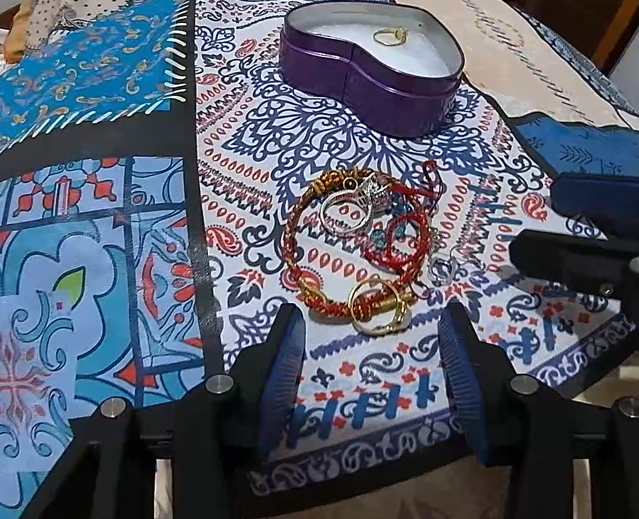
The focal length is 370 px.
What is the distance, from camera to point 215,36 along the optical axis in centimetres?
21.3

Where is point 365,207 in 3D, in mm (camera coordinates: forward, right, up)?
(150, 19, 21)

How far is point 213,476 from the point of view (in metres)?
0.058

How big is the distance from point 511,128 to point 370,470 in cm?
18.1

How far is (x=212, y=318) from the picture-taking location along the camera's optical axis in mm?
134

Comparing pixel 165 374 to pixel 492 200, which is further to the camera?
pixel 492 200

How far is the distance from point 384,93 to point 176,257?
115 millimetres

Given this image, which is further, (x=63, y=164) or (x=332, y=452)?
(x=63, y=164)

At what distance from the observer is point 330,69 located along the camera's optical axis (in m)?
0.168

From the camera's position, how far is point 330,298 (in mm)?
133

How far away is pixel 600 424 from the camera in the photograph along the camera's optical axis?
0.059 metres

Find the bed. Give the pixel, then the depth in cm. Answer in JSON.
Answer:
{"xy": [70, 205], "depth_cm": 13.7}

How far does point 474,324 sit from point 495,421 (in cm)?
5.7

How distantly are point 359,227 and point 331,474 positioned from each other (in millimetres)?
92

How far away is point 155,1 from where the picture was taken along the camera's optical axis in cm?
24.8

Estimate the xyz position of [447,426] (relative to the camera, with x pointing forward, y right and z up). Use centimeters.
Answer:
(9.7, 3.5, -5.0)

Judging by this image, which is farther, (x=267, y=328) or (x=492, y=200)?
(x=492, y=200)

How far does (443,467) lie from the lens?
0.091 m
